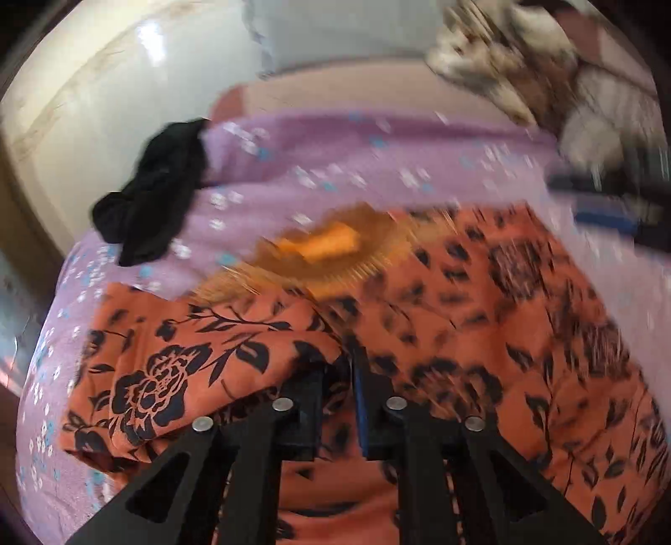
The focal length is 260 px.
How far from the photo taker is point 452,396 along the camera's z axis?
0.460 ft

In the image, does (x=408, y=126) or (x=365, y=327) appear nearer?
(x=365, y=327)

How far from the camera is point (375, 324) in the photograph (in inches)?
7.35

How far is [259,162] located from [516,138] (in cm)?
55.6

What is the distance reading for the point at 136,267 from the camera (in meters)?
0.321

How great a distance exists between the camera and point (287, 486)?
119mm

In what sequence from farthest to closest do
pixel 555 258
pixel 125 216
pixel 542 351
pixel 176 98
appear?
pixel 176 98
pixel 125 216
pixel 555 258
pixel 542 351

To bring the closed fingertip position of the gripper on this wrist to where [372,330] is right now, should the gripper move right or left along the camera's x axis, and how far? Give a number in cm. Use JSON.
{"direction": "right", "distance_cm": 2.8}

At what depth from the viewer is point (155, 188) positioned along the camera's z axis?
13.97 inches

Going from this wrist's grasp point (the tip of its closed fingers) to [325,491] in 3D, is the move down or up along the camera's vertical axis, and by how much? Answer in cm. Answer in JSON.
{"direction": "down", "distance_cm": 8.3}

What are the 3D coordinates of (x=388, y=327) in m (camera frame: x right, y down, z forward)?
(0.039, 0.028, 0.183)

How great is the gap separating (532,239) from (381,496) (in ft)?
0.872

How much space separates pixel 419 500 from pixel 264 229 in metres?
0.324

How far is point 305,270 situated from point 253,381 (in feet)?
0.522

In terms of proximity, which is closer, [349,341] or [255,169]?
[349,341]

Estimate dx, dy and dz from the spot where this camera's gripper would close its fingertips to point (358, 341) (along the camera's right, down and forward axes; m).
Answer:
(0.017, 0.002, 0.048)

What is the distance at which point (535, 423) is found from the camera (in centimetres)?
11.5

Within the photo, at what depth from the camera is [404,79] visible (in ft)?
1.256

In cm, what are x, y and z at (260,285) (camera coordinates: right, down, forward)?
(-6.6, -0.3, 22.5)

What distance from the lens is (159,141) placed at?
414 mm

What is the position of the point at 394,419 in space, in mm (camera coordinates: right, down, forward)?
(18, 40, 70)

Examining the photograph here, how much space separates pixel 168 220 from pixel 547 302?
20.11 inches

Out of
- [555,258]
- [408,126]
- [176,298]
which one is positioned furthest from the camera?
[408,126]

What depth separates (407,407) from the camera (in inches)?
2.86

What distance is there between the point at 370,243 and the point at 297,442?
0.217 m

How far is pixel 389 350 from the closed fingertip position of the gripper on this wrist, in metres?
0.057

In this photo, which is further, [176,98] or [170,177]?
[176,98]
